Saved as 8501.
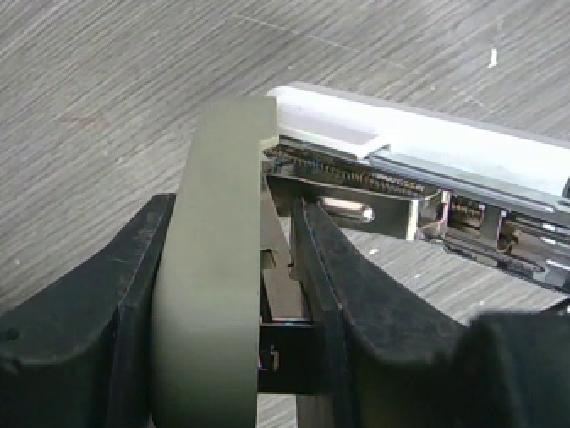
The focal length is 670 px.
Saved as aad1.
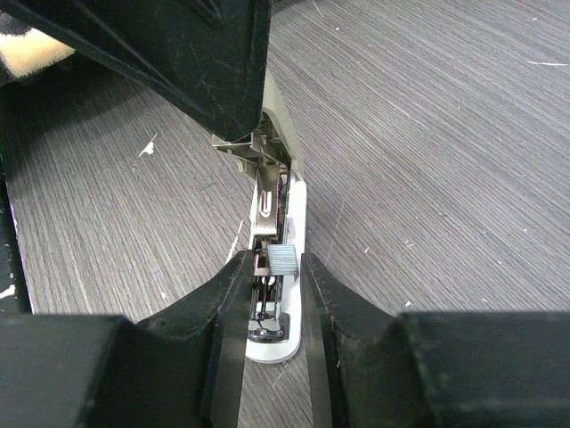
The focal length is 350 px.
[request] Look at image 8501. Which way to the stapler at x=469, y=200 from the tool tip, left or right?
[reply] Right.
